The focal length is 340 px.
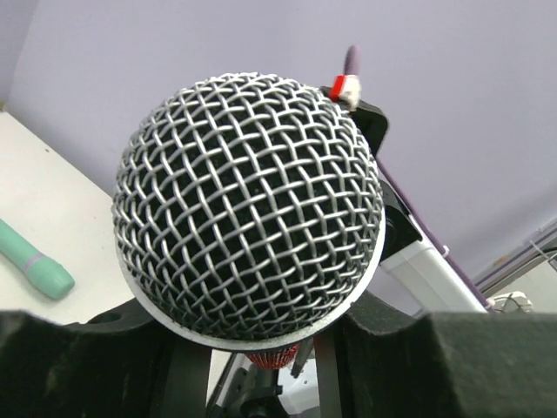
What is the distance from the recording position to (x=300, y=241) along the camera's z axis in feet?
0.212

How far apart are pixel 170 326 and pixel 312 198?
0.043 m

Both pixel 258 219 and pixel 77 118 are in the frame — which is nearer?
pixel 258 219

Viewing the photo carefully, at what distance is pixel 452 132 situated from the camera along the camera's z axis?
1.984 ft

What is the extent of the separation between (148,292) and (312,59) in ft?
2.004

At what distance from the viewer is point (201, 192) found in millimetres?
64

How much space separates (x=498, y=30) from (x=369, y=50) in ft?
0.650

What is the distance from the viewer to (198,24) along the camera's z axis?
0.621 m

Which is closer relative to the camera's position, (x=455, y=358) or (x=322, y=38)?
(x=455, y=358)

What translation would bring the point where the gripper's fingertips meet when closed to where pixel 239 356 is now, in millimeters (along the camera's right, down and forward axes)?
(-76, 270, 534)

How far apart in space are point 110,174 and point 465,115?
0.748 meters

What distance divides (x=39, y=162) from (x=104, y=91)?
0.200 meters

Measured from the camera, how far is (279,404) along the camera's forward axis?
479 millimetres

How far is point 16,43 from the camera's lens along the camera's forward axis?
2.245 feet

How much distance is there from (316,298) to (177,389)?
4.0cm

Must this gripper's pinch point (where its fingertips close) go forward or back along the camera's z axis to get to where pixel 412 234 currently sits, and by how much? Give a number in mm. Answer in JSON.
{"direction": "forward", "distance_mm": 181}

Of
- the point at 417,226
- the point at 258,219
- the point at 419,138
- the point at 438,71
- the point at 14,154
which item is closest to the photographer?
the point at 258,219

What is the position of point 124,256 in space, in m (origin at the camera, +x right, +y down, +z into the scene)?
(-0.036, 0.010, 0.077)

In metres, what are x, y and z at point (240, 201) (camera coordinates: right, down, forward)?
(-0.007, -0.002, 0.063)

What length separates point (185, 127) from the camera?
0.068m

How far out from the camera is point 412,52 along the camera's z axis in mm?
569

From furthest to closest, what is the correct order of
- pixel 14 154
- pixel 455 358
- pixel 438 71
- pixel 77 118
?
pixel 77 118 → pixel 14 154 → pixel 438 71 → pixel 455 358

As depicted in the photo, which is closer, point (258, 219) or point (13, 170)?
point (258, 219)

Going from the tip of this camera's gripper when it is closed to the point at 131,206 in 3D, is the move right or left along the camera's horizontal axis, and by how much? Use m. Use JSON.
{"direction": "left", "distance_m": 0.025}

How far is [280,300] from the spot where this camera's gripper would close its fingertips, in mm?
81

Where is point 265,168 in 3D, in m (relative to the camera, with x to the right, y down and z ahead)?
(-0.003, -0.008, 0.064)

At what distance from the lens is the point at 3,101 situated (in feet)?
2.483
